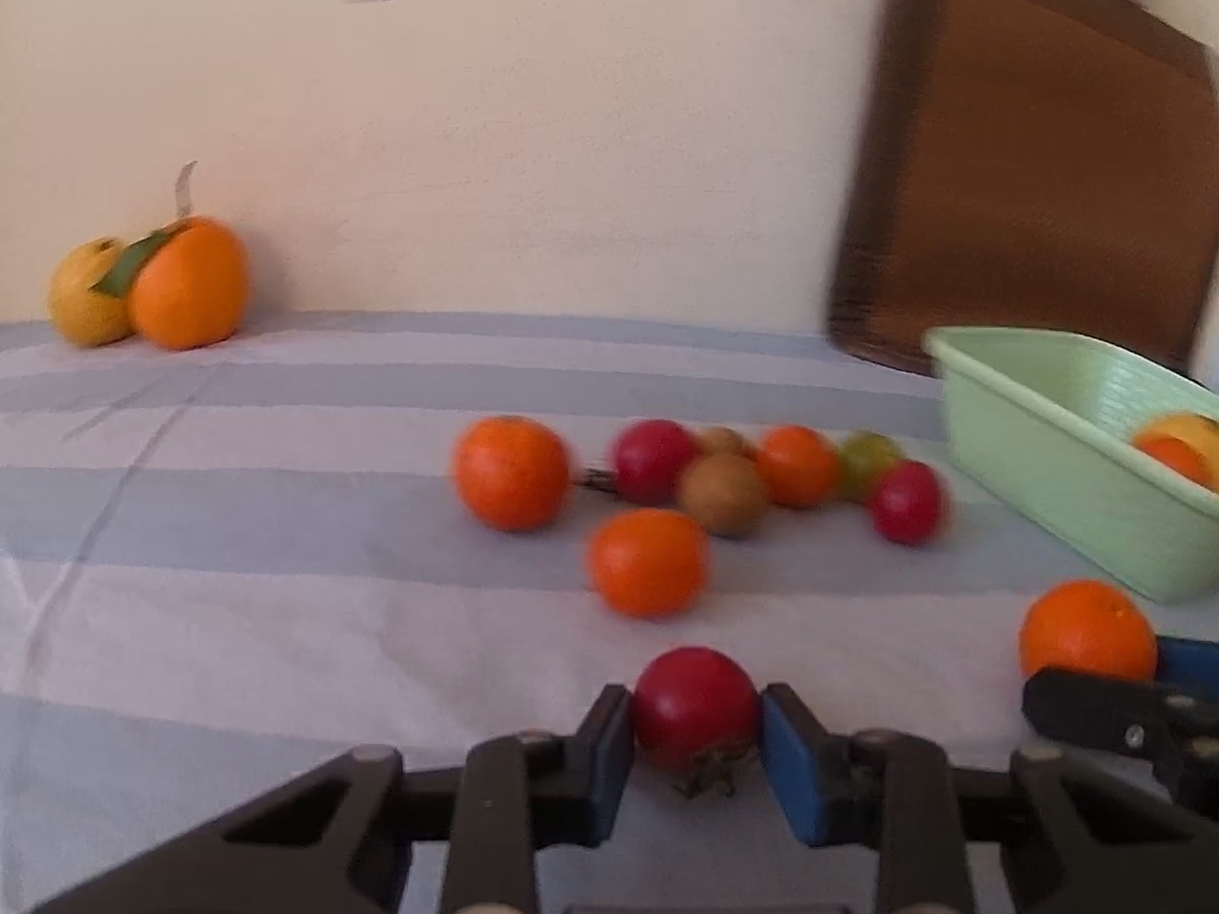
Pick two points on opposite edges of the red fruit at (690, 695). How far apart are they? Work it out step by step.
True size ≈ 2.2 cm
Opposite edges: (676, 649), (709, 752)
Size in pixels = √((709 − 676)² + (752 − 649)²) = 108 px
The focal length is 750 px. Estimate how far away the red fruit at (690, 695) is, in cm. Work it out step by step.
Distance from the camera = focal length × true size / size in pixels = 750 × 2.2 / 108 = 15.3 cm
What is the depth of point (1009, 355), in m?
0.35
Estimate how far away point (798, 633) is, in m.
0.21
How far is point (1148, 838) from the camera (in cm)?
7.2
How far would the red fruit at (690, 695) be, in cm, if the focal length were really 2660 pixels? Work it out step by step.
Distance from the camera = focal length × true size / size in pixels = 2660 × 2.2 / 108 = 54.2 cm
